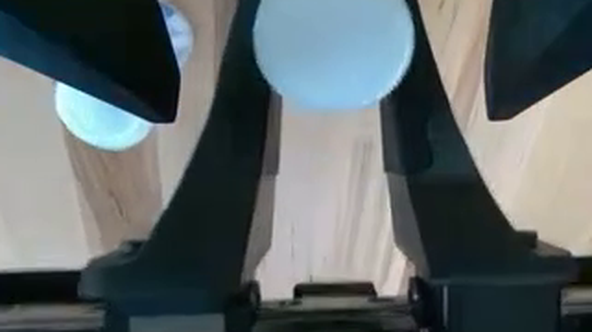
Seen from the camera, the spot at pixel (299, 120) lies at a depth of 0.278 m.
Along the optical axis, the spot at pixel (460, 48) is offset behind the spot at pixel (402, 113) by 0.123 m.
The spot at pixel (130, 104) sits 0.100 m from the camera.
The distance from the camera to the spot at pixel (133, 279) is 0.114 m.
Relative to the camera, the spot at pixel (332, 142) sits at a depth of 0.284 m.
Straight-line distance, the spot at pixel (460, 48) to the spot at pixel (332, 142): 0.075 m.
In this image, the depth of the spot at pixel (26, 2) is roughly 0.073 m.
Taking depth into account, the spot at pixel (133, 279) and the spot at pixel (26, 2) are 0.057 m apart.
